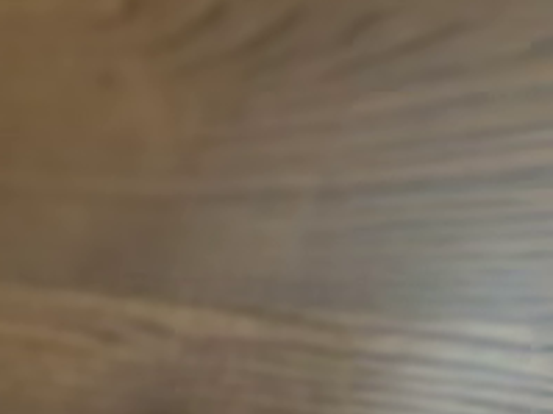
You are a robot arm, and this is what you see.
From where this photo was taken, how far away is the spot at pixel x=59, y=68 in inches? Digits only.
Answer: 14.4
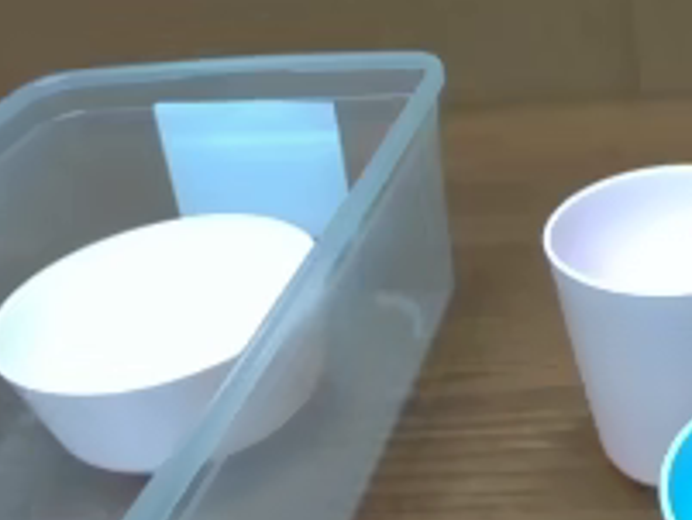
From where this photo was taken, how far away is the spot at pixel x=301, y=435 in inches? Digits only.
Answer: 12.3
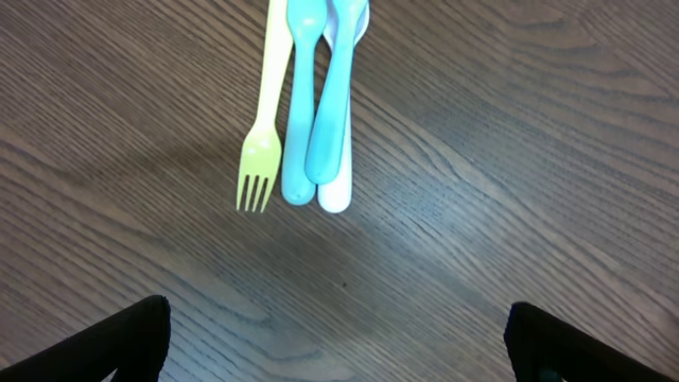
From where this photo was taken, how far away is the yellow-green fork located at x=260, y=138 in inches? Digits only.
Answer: 8.7
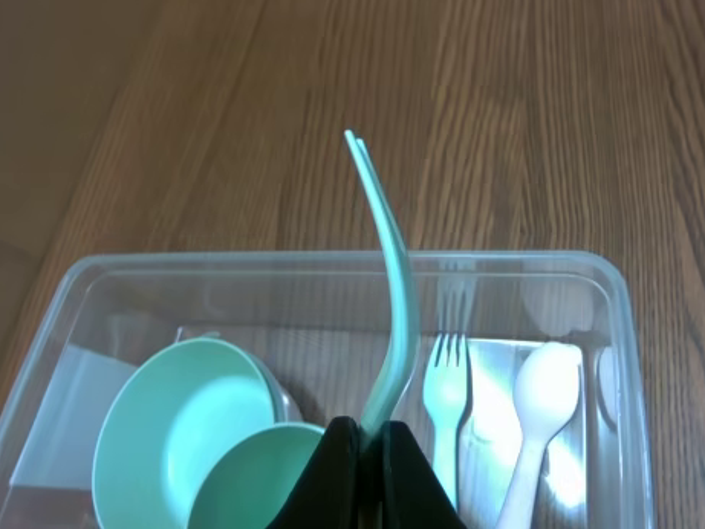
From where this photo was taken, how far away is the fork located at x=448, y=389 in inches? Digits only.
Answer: 11.0
